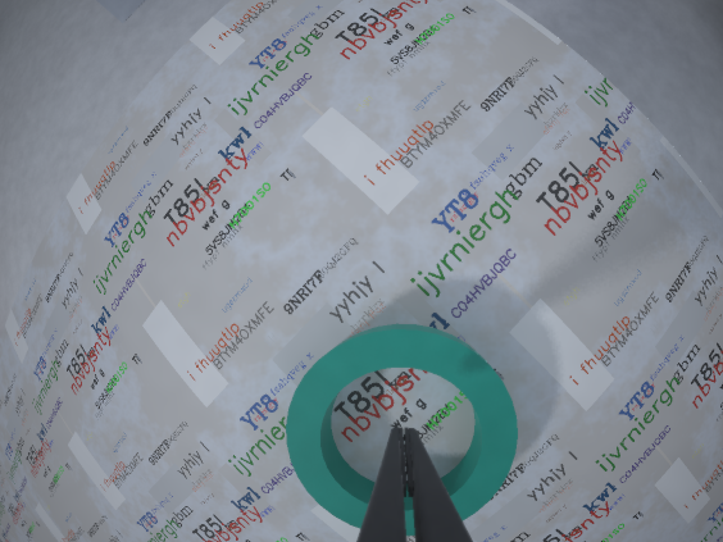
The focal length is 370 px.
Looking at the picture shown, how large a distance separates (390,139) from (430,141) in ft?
0.070

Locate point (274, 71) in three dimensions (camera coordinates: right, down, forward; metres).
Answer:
(-0.054, -0.122, 0.203)

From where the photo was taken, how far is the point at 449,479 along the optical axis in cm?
17.1

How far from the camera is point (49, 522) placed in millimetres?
228

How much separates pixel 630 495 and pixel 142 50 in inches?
64.94

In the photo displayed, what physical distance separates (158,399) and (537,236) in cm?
24.4

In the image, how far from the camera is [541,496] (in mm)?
169

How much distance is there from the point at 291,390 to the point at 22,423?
30.2 cm

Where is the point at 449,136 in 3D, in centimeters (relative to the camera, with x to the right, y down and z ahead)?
(4.6, -7.1, 18.6)

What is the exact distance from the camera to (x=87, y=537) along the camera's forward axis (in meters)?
0.218

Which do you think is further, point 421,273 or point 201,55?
point 201,55

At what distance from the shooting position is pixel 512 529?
17.1cm

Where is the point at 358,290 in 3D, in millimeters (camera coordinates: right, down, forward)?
(-2, 10, 190)

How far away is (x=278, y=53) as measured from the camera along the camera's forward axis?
0.666 feet

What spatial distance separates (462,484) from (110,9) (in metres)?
1.771

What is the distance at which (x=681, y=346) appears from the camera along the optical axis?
160 millimetres

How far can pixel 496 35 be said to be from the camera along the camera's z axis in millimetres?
184

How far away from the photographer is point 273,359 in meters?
0.195

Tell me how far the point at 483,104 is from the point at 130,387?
281 millimetres
